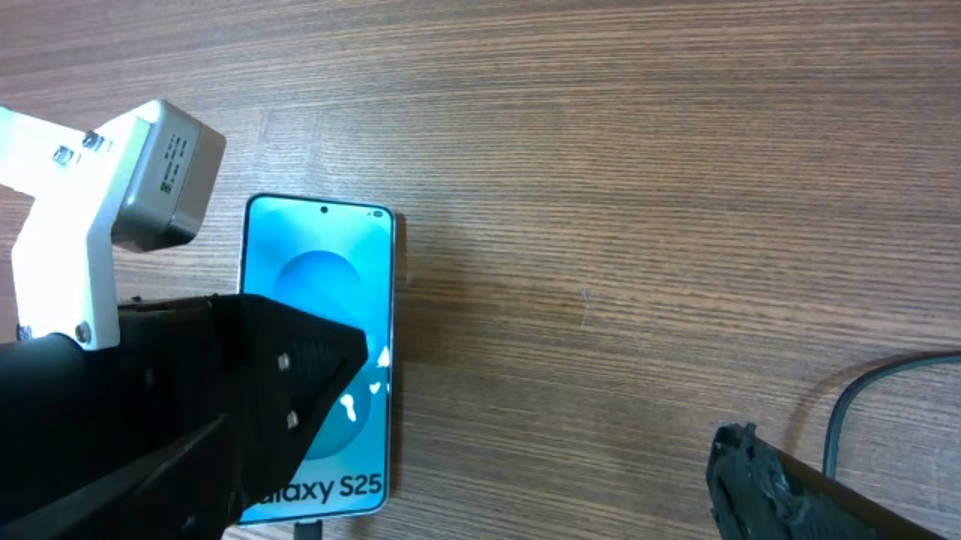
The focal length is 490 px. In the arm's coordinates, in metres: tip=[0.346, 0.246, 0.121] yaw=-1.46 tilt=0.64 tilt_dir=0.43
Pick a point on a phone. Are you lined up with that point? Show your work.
Phone: at (320, 263)
Spot straight below the gripper: (541, 395)
Offset right in the image ≈ -0.095 m
Offset up in the image ≈ 0.058 m
Image right, in the arm's axes = (cos(yaw), sin(yaw)) = (cos(-1.46), sin(-1.46)) = (0.111, -0.994)
Image up, in the arm's axes = (-sin(yaw), cos(yaw)) = (0.994, 0.111)
Move = offset right × image right + offset up × image up = -0.095 × (0.111, -0.994) + 0.058 × (0.994, 0.111) = (0.047, 0.101) m
Target = tip + move = (0.346, 0.246) + (0.047, 0.101) = (0.393, 0.347) m
Length of the move = √(0.047² + 0.101²) = 0.111 m
Lined up (within 0.02 m)? 0.111 ≥ 0.02, so no
